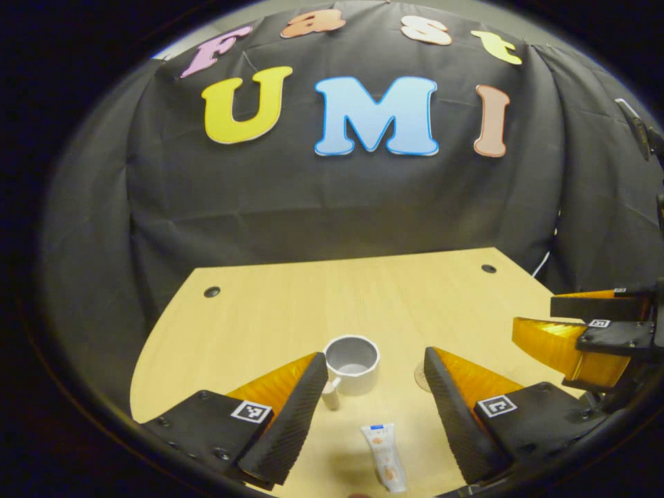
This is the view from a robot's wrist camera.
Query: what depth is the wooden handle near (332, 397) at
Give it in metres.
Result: 0.233 metres
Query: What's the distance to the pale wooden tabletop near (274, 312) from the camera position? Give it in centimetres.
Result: 50.6 centimetres
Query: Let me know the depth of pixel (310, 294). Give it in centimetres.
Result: 56.9 centimetres
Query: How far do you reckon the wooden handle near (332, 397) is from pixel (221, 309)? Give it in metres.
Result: 0.408 metres
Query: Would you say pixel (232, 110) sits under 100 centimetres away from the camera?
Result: Yes
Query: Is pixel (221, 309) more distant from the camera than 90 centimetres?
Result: No
